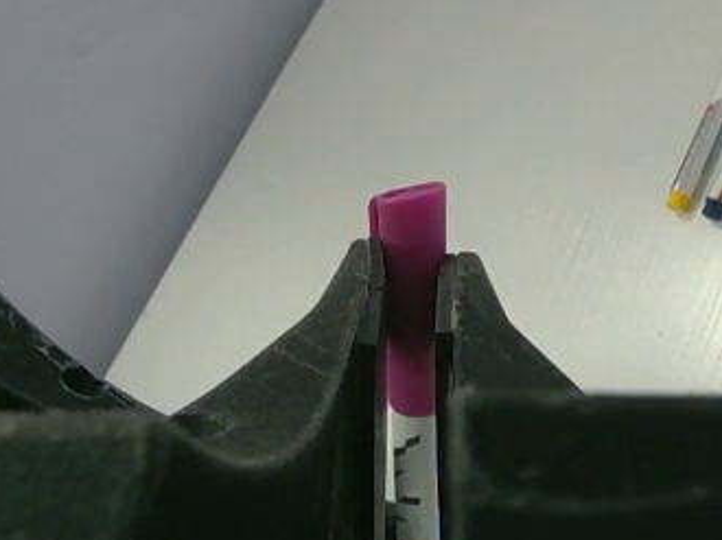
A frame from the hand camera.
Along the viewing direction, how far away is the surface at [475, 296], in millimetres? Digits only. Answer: 122
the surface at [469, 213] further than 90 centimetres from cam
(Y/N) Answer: N
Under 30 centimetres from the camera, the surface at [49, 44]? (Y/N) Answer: N
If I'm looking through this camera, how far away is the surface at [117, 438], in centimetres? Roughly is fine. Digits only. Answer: 4
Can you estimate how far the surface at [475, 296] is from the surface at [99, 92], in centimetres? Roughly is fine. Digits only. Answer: 69
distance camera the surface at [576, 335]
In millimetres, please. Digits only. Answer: 410
